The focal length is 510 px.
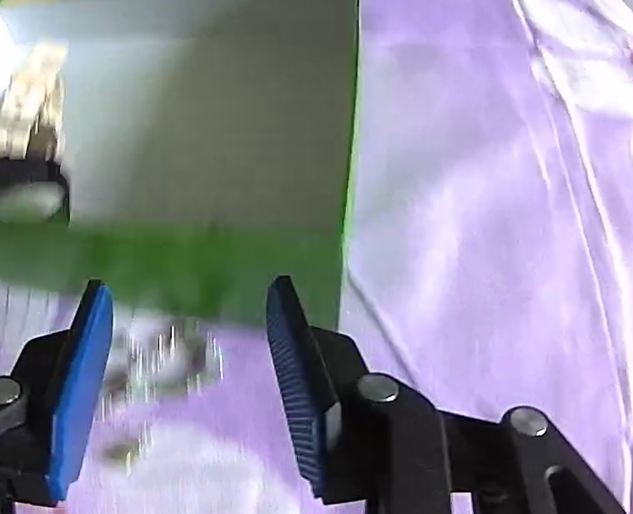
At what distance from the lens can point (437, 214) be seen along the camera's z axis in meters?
0.24

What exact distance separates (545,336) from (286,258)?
0.13m

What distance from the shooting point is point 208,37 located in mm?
315

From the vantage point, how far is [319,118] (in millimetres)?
274

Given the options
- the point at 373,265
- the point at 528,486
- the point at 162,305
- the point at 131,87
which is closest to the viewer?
the point at 528,486

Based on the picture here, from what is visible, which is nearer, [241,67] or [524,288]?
[524,288]

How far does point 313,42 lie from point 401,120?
8.5 centimetres

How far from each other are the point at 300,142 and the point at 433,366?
13.4cm

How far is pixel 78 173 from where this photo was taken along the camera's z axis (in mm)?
260

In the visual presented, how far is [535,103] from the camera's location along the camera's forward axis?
10.99 inches

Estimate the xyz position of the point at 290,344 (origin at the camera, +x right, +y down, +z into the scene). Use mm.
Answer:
(-5, 17, 100)

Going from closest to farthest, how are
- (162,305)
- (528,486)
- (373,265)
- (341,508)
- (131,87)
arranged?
1. (528,486)
2. (341,508)
3. (162,305)
4. (373,265)
5. (131,87)

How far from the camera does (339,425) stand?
0.08 metres

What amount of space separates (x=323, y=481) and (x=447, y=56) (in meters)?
0.29

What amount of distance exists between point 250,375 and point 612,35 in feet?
1.11

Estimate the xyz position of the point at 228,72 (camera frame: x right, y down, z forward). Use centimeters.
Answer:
(-5.2, -11.3, 29.7)

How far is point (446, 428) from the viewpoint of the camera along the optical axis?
82mm

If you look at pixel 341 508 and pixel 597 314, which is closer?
pixel 341 508

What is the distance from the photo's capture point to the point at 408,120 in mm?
274

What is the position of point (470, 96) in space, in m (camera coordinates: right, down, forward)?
(0.094, -0.089, 0.284)

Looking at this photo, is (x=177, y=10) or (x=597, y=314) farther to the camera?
(x=177, y=10)

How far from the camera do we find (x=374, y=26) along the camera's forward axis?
0.32 metres

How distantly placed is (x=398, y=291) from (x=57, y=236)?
14.1 cm
